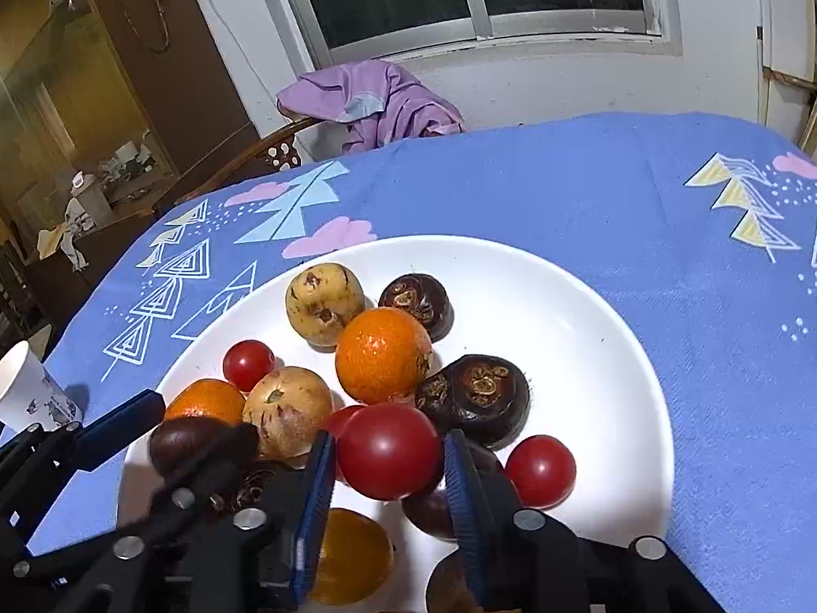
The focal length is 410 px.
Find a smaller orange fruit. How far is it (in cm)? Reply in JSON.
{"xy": [383, 351], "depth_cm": 17.2}
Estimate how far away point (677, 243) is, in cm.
22.0
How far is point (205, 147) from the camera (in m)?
1.054
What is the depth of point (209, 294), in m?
0.341
